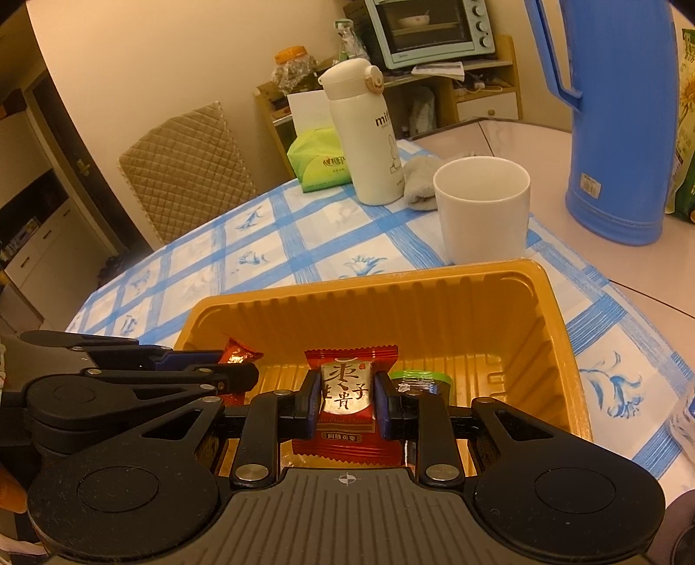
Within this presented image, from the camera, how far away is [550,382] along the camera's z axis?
5.56 inches

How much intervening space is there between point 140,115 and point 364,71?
3.833 ft

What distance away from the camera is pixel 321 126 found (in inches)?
17.65

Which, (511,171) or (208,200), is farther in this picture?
(208,200)

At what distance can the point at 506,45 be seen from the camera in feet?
2.590

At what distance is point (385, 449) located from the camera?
12.4 cm

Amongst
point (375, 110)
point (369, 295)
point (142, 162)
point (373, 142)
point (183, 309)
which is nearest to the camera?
point (369, 295)

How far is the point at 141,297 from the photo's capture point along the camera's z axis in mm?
452

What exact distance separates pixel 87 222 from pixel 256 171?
2.305 meters

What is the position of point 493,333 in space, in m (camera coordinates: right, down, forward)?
(0.103, 0.023, 0.212)

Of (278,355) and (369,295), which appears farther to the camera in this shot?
(278,355)

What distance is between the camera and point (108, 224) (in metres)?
2.518

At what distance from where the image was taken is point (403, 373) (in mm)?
211

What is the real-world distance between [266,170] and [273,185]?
0.077 meters

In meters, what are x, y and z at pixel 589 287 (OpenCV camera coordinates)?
(0.215, -0.012, 0.230)

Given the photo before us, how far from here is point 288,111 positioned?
836mm

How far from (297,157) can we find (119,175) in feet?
3.683

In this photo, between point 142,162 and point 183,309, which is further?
point 142,162

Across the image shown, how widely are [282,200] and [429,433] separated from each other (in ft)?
1.634

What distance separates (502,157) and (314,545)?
52.4cm

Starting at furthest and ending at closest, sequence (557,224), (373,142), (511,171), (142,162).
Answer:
(142,162) → (373,142) → (557,224) → (511,171)

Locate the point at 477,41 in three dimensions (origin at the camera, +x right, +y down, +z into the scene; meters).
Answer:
(0.464, -0.926, 0.814)

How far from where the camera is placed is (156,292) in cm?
44.3
